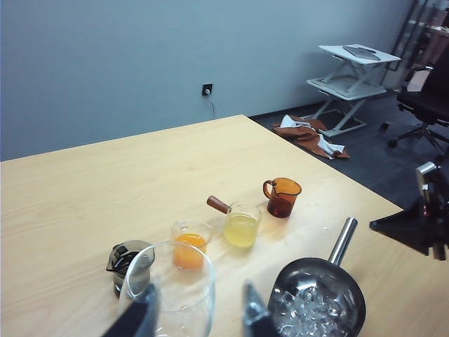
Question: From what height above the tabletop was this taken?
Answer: It's 399 millimetres up.

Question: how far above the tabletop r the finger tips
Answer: I'd estimate 316 millimetres.

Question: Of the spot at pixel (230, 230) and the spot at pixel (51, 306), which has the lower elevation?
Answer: The spot at pixel (51, 306) is lower.

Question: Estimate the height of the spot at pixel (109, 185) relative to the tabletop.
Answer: It's 0 millimetres up.

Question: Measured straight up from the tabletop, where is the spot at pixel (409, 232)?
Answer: Its height is 127 millimetres.

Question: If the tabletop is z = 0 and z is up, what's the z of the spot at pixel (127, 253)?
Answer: Its height is 46 millimetres.

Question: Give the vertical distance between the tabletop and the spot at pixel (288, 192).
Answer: It's 54 millimetres up.

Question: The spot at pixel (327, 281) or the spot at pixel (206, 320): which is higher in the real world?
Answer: The spot at pixel (206, 320) is higher.

